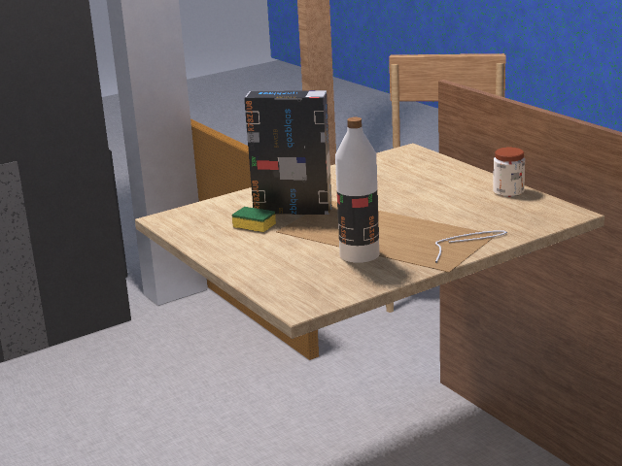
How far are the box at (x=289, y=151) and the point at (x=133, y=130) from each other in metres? 1.4 m.
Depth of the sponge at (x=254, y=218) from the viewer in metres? 2.5 m.
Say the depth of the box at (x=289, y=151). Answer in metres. 2.6 m.
